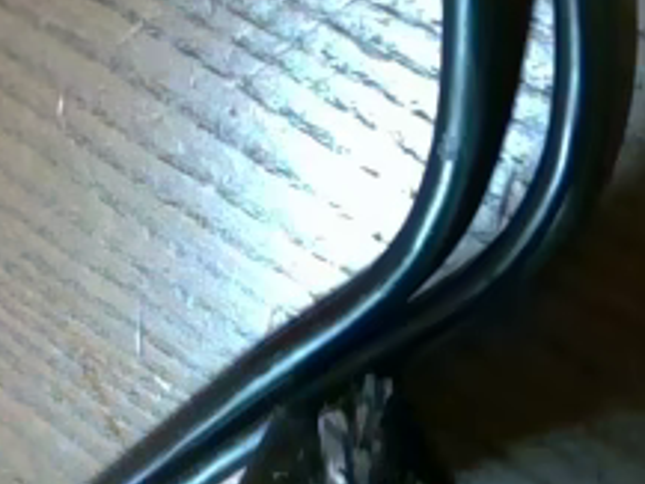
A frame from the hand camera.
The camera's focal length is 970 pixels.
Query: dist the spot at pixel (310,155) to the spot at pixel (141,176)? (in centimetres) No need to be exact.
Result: approximately 2 cm
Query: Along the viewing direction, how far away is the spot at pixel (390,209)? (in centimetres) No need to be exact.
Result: approximately 9 cm
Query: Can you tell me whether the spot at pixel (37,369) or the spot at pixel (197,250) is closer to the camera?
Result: the spot at pixel (197,250)
